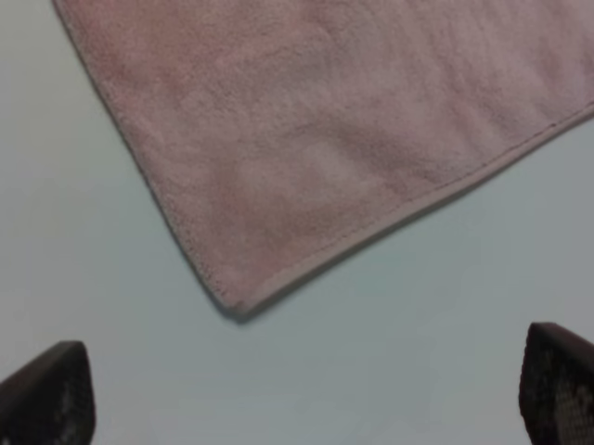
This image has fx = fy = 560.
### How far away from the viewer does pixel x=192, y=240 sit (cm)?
Around 25.9 cm.

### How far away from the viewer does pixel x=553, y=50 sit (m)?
About 0.304 m.

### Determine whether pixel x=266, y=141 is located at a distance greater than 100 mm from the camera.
Yes.

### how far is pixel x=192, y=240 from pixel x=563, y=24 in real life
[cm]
The distance is about 22.7 cm.

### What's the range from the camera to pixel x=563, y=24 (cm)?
Pixel x=563, y=24 sits about 30.6 cm away.

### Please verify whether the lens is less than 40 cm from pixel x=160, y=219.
Yes.

